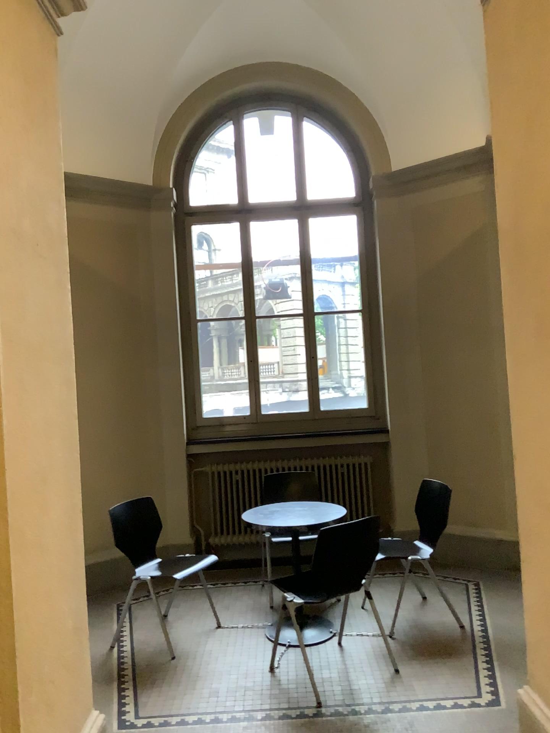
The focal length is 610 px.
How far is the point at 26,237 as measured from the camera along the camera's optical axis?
201 cm

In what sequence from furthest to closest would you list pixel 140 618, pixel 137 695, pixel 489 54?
pixel 140 618
pixel 137 695
pixel 489 54

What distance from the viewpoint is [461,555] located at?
474 cm

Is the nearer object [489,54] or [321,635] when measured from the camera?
[489,54]

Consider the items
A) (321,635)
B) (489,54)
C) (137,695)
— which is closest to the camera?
(489,54)

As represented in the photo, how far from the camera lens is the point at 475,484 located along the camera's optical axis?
4.80 meters

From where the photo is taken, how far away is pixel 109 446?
4.86 meters

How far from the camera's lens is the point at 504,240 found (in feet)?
7.72

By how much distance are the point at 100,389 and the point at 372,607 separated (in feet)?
8.53

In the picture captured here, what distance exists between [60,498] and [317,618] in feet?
7.06

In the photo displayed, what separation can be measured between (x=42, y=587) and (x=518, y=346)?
1869 millimetres

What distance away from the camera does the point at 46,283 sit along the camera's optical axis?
217 centimetres

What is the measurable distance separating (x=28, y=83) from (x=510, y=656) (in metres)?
3.48

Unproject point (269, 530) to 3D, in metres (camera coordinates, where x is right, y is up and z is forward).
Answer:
(-0.04, -0.98, 3.60)

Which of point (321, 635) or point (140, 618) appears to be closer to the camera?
point (321, 635)

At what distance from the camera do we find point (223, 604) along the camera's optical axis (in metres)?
4.16

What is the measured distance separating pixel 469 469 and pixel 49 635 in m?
3.62

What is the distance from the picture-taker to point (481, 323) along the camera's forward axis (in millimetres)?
4676

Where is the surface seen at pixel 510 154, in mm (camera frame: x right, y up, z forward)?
(856, 768, 2232)

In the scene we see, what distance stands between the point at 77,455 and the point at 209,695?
55.0 inches

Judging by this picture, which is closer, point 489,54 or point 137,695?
point 489,54

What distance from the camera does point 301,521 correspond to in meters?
3.61

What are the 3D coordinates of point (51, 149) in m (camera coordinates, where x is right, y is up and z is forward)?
(-0.86, 0.83, 2.34)
